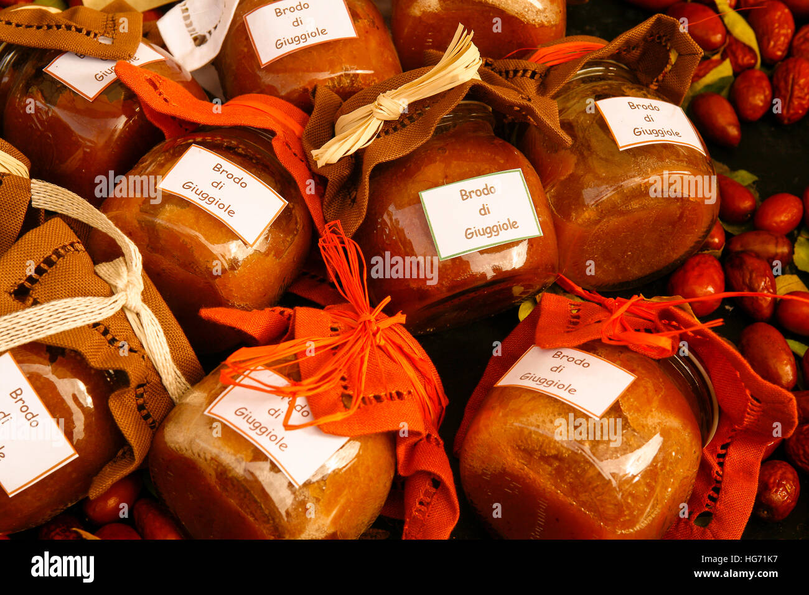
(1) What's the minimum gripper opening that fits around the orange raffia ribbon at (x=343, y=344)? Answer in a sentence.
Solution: For the orange raffia ribbon at (x=343, y=344), the width is 71 mm.
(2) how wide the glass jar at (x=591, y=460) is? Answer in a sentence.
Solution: A grasp on the glass jar at (x=591, y=460) requires a jaw opening of about 93 mm.
